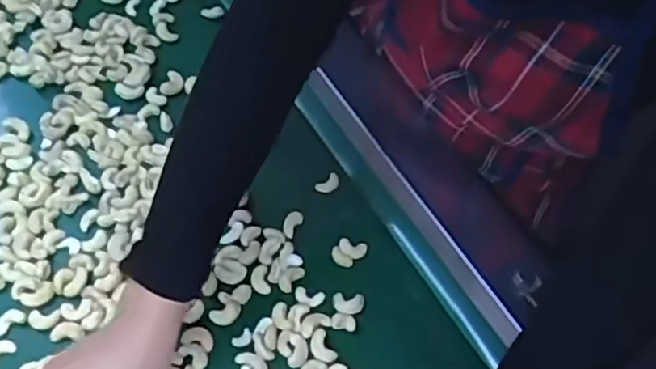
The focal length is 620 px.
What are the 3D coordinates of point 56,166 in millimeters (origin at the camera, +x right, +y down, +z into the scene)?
(-235, -16, 539)

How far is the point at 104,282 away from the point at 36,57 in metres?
0.25

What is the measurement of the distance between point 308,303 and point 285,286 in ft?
0.08

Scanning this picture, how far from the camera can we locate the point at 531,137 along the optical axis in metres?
0.49

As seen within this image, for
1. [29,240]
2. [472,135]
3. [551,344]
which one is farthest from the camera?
[472,135]

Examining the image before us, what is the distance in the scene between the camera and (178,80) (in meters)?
0.59

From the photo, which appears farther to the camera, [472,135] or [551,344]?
[472,135]

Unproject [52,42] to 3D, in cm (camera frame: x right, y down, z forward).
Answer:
(-26.8, -13.8, 60.4)

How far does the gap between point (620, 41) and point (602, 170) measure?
145mm

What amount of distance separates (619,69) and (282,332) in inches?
12.04

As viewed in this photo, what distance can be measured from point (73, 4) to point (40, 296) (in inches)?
12.18

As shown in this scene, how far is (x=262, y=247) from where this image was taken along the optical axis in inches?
20.29

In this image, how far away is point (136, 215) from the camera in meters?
0.52

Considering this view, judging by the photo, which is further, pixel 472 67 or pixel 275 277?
pixel 275 277

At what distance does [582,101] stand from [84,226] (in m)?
0.40

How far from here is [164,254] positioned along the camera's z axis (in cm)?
46.1

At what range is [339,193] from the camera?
56.1 centimetres

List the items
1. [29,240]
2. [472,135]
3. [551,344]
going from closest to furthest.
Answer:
[551,344], [29,240], [472,135]

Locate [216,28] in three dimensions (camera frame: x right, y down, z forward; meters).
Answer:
(-0.116, -0.162, 0.648)

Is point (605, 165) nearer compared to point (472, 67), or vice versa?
point (472, 67)

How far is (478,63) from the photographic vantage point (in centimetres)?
45.8

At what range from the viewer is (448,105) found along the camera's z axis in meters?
0.52

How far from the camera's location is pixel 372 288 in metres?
0.51
